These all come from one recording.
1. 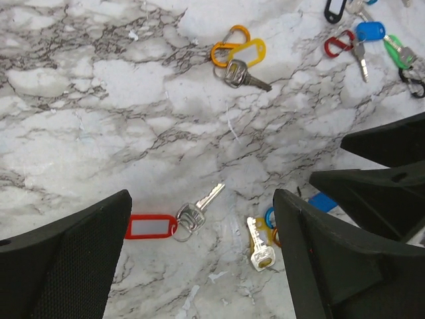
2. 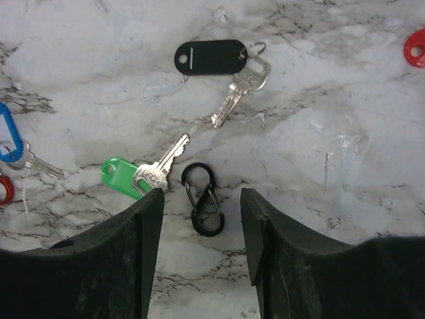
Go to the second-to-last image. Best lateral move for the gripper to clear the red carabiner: left.
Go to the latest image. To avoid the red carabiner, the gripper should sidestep right.
